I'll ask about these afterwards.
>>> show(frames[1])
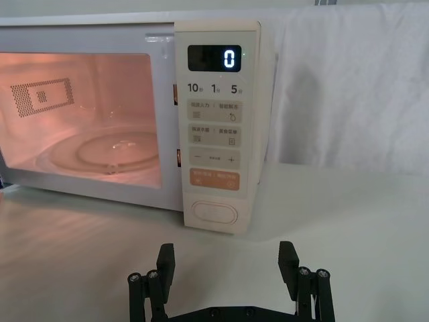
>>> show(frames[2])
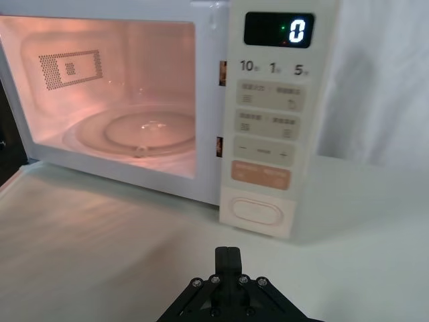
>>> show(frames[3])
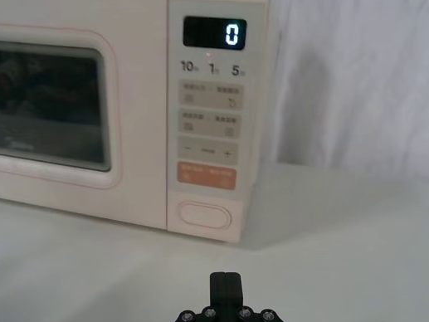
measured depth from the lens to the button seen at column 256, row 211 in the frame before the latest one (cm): 28.5
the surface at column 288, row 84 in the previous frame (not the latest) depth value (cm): 21.6
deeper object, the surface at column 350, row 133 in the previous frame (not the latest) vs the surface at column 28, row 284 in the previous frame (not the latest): surface at column 350, row 133 in the previous frame (not the latest)
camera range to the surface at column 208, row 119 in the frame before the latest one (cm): 25.6
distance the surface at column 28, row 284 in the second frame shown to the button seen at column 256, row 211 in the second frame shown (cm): 23.2
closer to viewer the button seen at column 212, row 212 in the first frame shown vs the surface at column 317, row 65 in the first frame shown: button seen at column 212, row 212 in the first frame shown
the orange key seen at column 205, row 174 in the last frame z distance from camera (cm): 31.9
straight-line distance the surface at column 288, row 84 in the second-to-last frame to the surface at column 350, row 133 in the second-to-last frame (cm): 39.7
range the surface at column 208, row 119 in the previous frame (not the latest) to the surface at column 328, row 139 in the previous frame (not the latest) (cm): 40.0
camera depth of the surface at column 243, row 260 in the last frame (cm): 34.3
